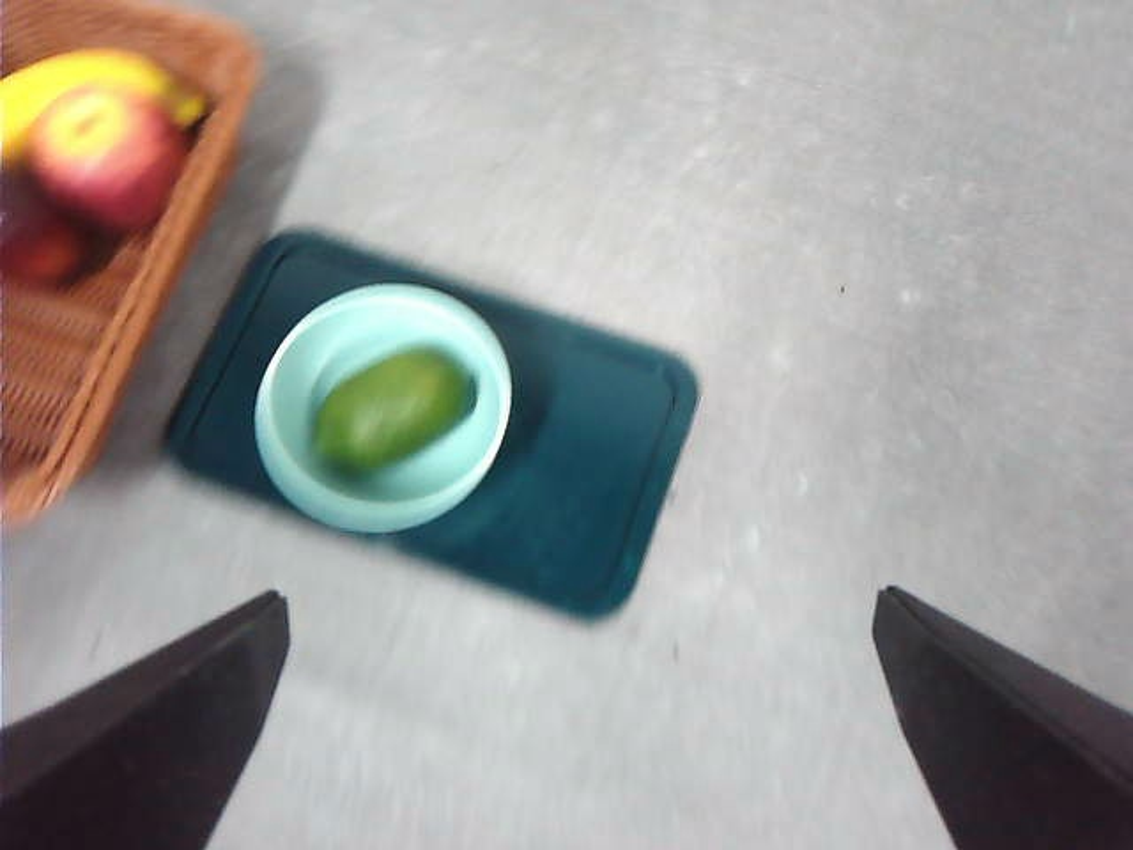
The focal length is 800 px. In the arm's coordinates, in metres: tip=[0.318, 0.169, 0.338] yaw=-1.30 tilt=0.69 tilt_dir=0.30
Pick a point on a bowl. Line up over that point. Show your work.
Bowl: at (351, 332)
Where the gripper would land: (593, 667)
Gap right in the picture ≈ -0.124 m
Gap up in the picture ≈ 0.162 m
Picture right, in the arm's axes = (cos(yaw), sin(yaw)) = (cos(-1.30), sin(-1.30)) = (0.267, -0.964)
Picture up, in the arm's axes = (-sin(yaw), cos(yaw)) = (0.964, 0.267)
Move = gap right * picture right + gap up * picture up = -0.124 * (0.267, -0.964) + 0.162 * (0.964, 0.267) = (0.123, 0.163) m
Target = tip + move = (0.318, 0.169) + (0.123, 0.163) = (0.441, 0.332) m
Distance to move = sqrt(0.123^2 + 0.163^2) = 0.204 m
Already lined up (within 0.02 m)? 0.204 >= 0.02, so no
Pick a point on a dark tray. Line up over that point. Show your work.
Dark tray: at (556, 526)
Where the gripper would land: (593, 667)
Gap right in the picture ≈ -0.020 m
Gap up in the picture ≈ 0.074 m
Picture right, in the arm's axes = (cos(yaw), sin(yaw)) = (cos(-1.30), sin(-1.30)) = (0.267, -0.964)
Picture up, in the arm's axes = (-sin(yaw), cos(yaw)) = (0.964, 0.267)
Move = gap right * picture right + gap up * picture up = -0.020 * (0.267, -0.964) + 0.074 * (0.964, 0.267) = (0.066, 0.039) m
Target = tip + move = (0.318, 0.169) + (0.066, 0.039) = (0.384, 0.208) m
Distance to move = sqrt(0.066^2 + 0.039^2) = 0.077 m
Already lined up (within 0.02 m)? 0.077 >= 0.02, so no
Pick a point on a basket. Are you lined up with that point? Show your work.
Basket: at (73, 340)
Where the gripper would land: (593, 667)
Gap right in the picture ≈ -0.280 m
Gap up in the picture ≈ 0.165 m
Picture right, in the arm's axes = (cos(yaw), sin(yaw)) = (cos(-1.30), sin(-1.30)) = (0.267, -0.964)
Picture up, in the arm's axes = (-sin(yaw), cos(yaw)) = (0.964, 0.267)
Move = gap right * picture right + gap up * picture up = -0.280 * (0.267, -0.964) + 0.165 * (0.964, 0.267) = (0.084, 0.314) m
Target = tip + move = (0.318, 0.169) + (0.084, 0.314) = (0.402, 0.483) m
Distance to move = sqrt(0.084^2 + 0.314^2) = 0.325 m
Lined up (within 0.02 m)? 0.325 >= 0.02, so no
